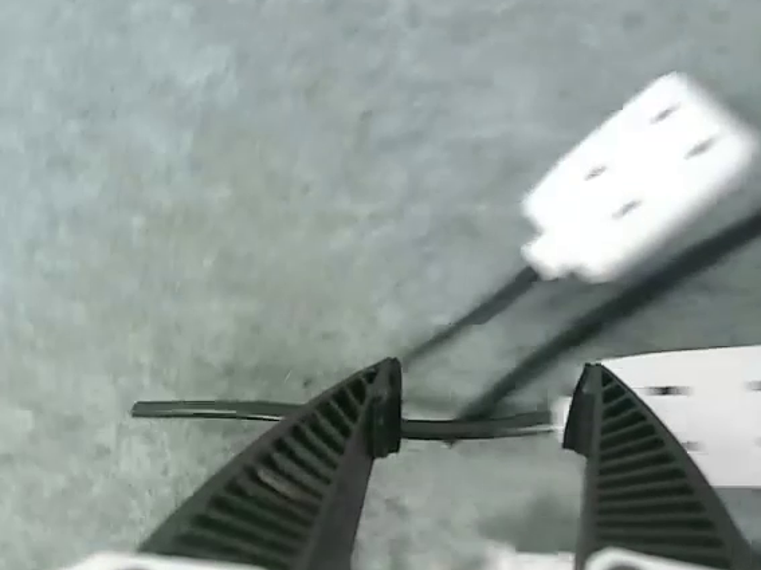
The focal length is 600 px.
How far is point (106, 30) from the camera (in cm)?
23.7
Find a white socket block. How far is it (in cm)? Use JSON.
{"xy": [636, 176], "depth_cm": 14.7}
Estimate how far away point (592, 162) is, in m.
0.15
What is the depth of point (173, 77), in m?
0.22
